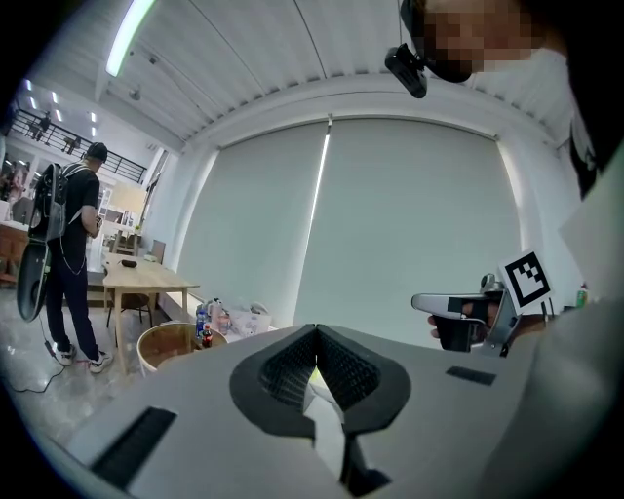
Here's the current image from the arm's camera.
**Question:** At what distance from the camera does the point at <418, 144> appear? Report lengths in cm. A rough figure will do.
**Answer:** 89cm.

**Question:** At what distance from the camera does the point at <306, 209> appear? Report lengths in cm. A rough figure will do.
**Answer:** 111cm.

**Question:** At what distance from the camera does the point at <346, 286> appear? Report lengths in cm. A rough figure will do.
**Answer:** 95cm.

**Question:** At what distance from the camera does the point at <298, 153> appear? Report lengths in cm. A rough figure will do.
**Answer:** 122cm.

**Question:** At what distance from the camera does the point at <270, 269> appear? Report lengths in cm. A rough figure will do.
**Answer:** 114cm.

**Question:** At what distance from the camera does the point at <361, 277> appear? Report lengths in cm. A rough figure will do.
**Answer:** 93cm.

**Question:** Tell me the distance between the camera and the point at <253, 298>. Report lengths in cm. A rough figure will do.
**Answer:** 116cm.

